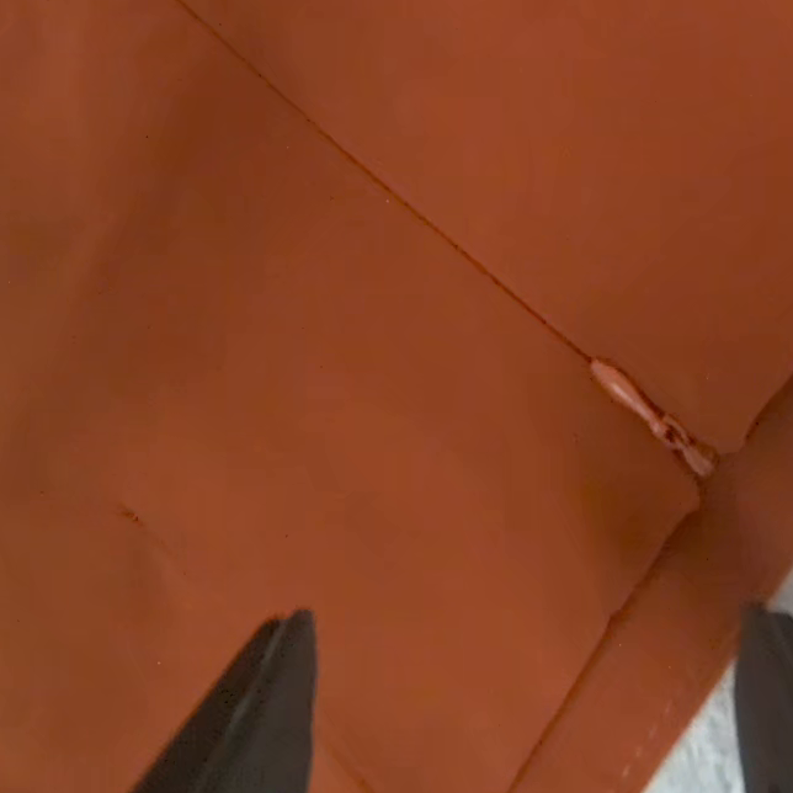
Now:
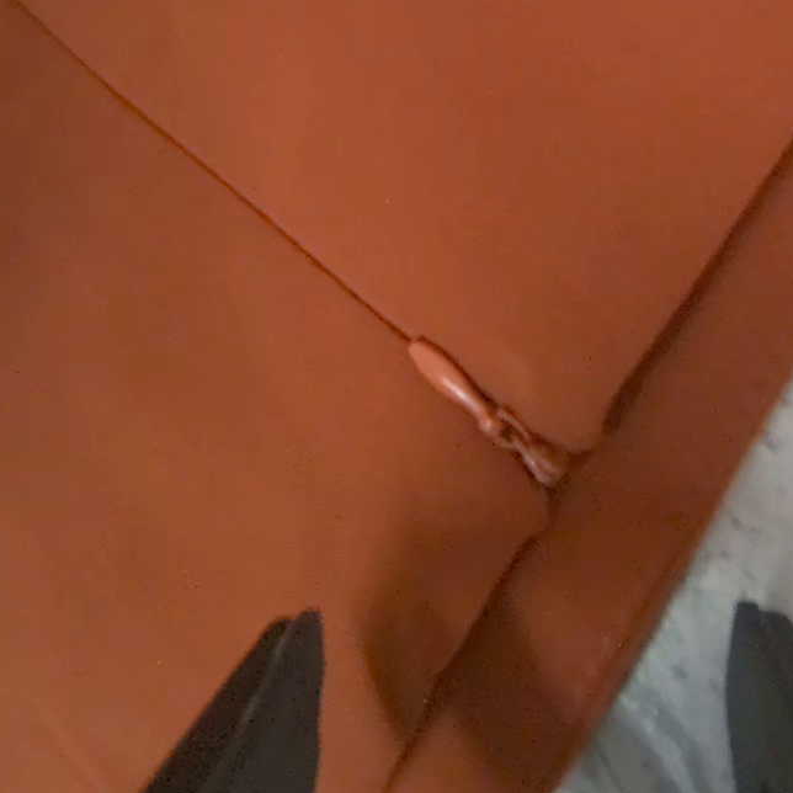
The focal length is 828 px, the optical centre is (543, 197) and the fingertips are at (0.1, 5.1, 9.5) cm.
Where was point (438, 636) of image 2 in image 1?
[613, 584]
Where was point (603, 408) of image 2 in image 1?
[748, 423]
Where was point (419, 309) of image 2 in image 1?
[600, 338]
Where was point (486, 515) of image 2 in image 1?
[653, 495]
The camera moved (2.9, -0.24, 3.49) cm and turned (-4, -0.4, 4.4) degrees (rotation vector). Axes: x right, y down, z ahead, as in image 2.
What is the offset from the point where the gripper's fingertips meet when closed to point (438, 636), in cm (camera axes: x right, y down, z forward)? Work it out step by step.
Match in image 1: (613, 584)
Lens distortion: small
Corrected for the turn = (613, 584) rotated by (4, 0.4, -4.4) degrees = (643, 510)
Parallax in x = 643 - 438 = 205 px
Pixels from centre = 643 - 543 = 100 px
Depth = (focal length * move right - pixels from centre * move ahead) / parallax = (828 * 2.9 - 100 * 3.49) / 205 = (2401.2 - 349) / 205 = 2052.2 / 205 = 10.0 cm
Right of the camera: about -1.3 cm
Down from the camera: about 4.9 cm
Offset = (right, down, depth) - fingertips = (-1.3, 4.9, 10.0) - (0.1, 5.1, 9.5) = (-1.4, -0.2, 0.5) cm
Is that point where the fingertips would close? yes
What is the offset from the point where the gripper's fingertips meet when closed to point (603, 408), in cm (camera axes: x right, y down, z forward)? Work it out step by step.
Match in image 1: (748, 423)
Lens distortion: small
Corrected for the turn = (748, 423) rotated by (4, 0.4, -4.4) degrees = (765, 346)
Parallax in x = 765 - 603 = 162 px
Pixels from centre = 765 - 543 = 222 px
Depth = (focal length * move right - pixels from centre * move ahead) / parallax = (828 * 2.9 - 222 * 3.49) / 162 = (2401.2 - 774.78) / 162 = 1626.42 / 162 = 10.0 cm
Right of the camera: about 0.7 cm
Down from the camera: about 2.4 cm
Offset = (right, down, depth) - fingertips = (0.7, 2.4, 10.0) - (0.1, 5.1, 9.5) = (0.6, -2.7, 0.5) cm
Is that point where the fingertips would close? no
